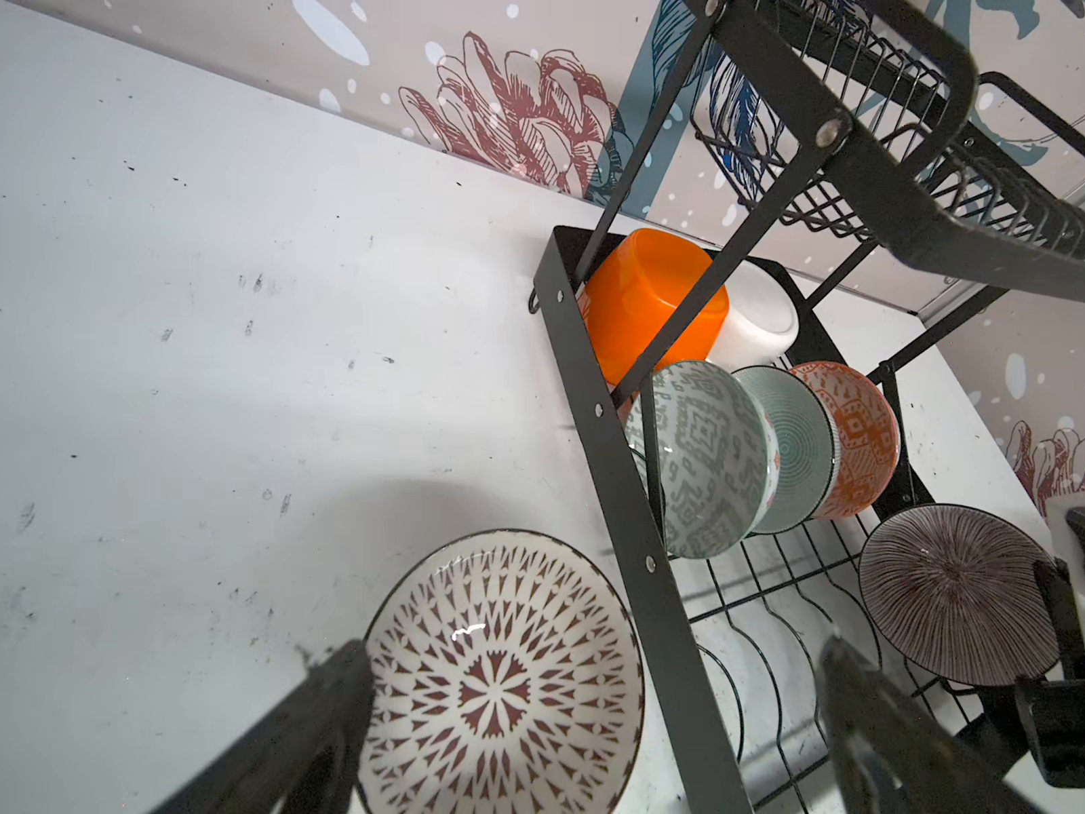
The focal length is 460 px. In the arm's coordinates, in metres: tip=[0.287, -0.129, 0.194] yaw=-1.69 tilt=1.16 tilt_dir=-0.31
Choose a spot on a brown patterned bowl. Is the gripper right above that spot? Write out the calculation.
Brown patterned bowl: at (500, 684)
Spot straight below the gripper: (452, 723)
Error right in the image: about 0.020 m
Error up in the image: about 0.016 m
Image right, in the arm's axes = (cos(yaw), sin(yaw)) = (cos(-1.69), sin(-1.69)) = (-0.119, -0.993)
Image up, in the arm's axes = (-sin(yaw), cos(yaw)) = (0.993, -0.119)
Move = error right * image right + error up * image up = 0.020 * (-0.119, -0.993) + 0.016 * (0.993, -0.119) = (0.014, -0.022) m
Target = tip + move = (0.287, -0.129) + (0.014, -0.022) = (0.301, -0.151) m
Distance to move = sqrt(0.014^2 + (-0.022)^2) = 0.026 m
Lined up (within 0.02 m)? 0.026 >= 0.02, so no
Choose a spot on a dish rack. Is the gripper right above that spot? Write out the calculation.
Dish rack: at (617, 479)
Spot straight below the gripper: (452, 723)
Error right in the image: about 0.077 m
Error up in the image: about 0.118 m
Image right, in the arm's axes = (cos(yaw), sin(yaw)) = (cos(-1.69), sin(-1.69)) = (-0.119, -0.993)
Image up, in the arm's axes = (-sin(yaw), cos(yaw)) = (0.993, -0.119)
Move = error right * image right + error up * image up = 0.077 * (-0.119, -0.993) + 0.118 * (0.993, -0.119) = (0.108, -0.091) m
Target = tip + move = (0.287, -0.129) + (0.108, -0.091) = (0.395, -0.220) m
Distance to move = sqrt(0.108^2 + (-0.091)^2) = 0.141 m
Lined up (within 0.02 m)? 0.141 >= 0.02, so no
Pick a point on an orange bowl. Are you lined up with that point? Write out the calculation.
Orange bowl: at (647, 302)
Spot straight below the gripper: (452, 723)
Error right in the image: about 0.085 m
Error up in the image: about 0.227 m
Image right, in the arm's axes = (cos(yaw), sin(yaw)) = (cos(-1.69), sin(-1.69)) = (-0.119, -0.993)
Image up, in the arm's axes = (-sin(yaw), cos(yaw)) = (0.993, -0.119)
Move = error right * image right + error up * image up = 0.085 * (-0.119, -0.993) + 0.227 * (0.993, -0.119) = (0.215, -0.111) m
Target = tip + move = (0.287, -0.129) + (0.215, -0.111) = (0.502, -0.240) m
Distance to move = sqrt(0.215^2 + (-0.111)^2) = 0.242 m
Lined up (within 0.02 m)? 0.242 >= 0.02, so no
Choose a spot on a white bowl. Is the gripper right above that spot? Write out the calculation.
White bowl: at (761, 317)
Spot straight below the gripper: (452, 723)
Error right in the image: about 0.214 m
Error up in the image: about 0.282 m
Image right, in the arm's axes = (cos(yaw), sin(yaw)) = (cos(-1.69), sin(-1.69)) = (-0.119, -0.993)
Image up, in the arm's axes = (-sin(yaw), cos(yaw)) = (0.993, -0.119)
Move = error right * image right + error up * image up = 0.214 * (-0.119, -0.993) + 0.282 * (0.993, -0.119) = (0.255, -0.246) m
Target = tip + move = (0.287, -0.129) + (0.255, -0.246) = (0.542, -0.375) m
Distance to move = sqrt(0.255^2 + (-0.246)^2) = 0.354 m
Lined up (within 0.02 m)? 0.354 >= 0.02, so no
